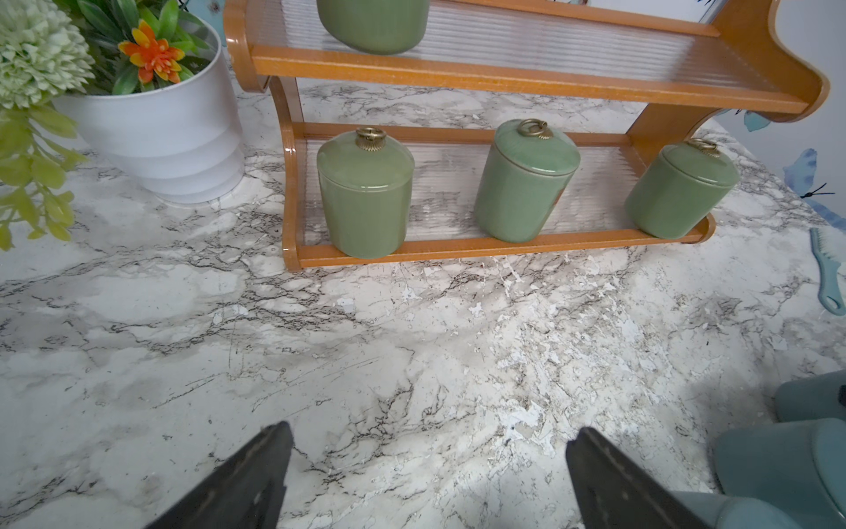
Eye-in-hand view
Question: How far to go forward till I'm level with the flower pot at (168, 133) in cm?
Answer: 18.5

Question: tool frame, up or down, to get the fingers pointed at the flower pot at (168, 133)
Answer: up

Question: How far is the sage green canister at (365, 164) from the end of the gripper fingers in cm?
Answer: 17.9

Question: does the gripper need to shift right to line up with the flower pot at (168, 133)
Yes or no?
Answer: no

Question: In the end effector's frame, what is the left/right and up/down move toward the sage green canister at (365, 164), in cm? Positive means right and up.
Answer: [-4.5, 5.4]

